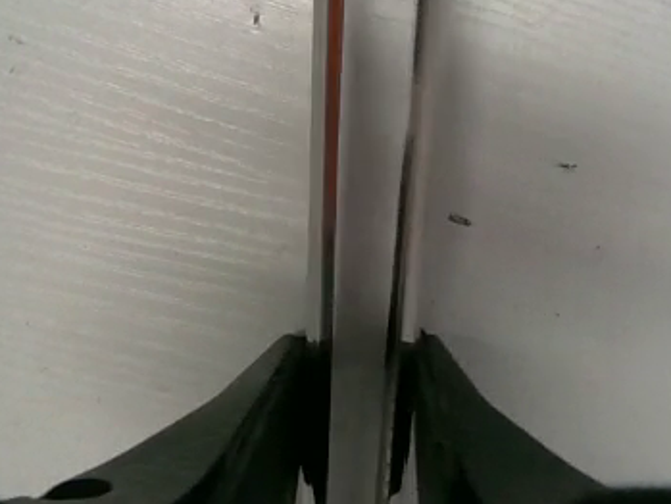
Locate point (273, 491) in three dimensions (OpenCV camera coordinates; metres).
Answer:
(-0.009, 0.034, 0.107)

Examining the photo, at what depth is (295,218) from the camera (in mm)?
143

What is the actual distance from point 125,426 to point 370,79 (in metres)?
0.086

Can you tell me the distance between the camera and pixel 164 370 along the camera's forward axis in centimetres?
15.4

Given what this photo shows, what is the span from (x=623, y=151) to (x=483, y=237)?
0.030m

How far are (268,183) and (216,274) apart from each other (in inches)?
0.81

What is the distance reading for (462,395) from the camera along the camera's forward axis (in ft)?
0.355

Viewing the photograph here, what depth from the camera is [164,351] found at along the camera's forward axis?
6.00 inches

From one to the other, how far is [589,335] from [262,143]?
73 mm

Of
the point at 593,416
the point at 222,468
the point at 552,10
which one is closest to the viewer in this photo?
the point at 222,468

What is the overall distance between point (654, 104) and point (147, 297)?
0.102 metres

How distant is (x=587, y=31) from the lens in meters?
0.130

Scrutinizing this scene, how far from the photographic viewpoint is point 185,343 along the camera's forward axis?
0.152 metres

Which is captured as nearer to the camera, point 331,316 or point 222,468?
point 222,468

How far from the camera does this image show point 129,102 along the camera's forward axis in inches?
5.46

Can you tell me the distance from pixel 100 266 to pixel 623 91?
0.103 metres

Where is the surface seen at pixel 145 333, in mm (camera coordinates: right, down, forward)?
(-37, 16, 152)

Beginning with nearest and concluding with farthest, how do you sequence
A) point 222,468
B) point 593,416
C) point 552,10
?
point 222,468 < point 552,10 < point 593,416

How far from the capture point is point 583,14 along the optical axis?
130mm

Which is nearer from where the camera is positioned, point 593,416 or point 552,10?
point 552,10

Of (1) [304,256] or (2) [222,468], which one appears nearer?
(2) [222,468]

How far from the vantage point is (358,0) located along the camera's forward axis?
0.131 metres

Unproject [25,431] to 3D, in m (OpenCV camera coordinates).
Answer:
(-0.064, 0.037, 0.160)
